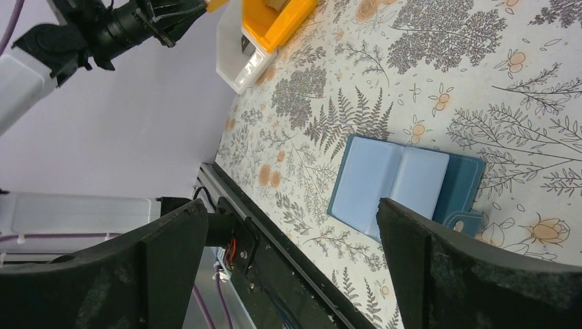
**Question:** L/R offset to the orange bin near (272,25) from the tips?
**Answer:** 37 millimeters to the left.

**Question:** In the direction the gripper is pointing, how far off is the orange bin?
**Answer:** Approximately 426 millimeters.

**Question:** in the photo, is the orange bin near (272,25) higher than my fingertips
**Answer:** Yes.

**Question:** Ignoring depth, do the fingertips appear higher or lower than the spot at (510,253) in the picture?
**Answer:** Higher.

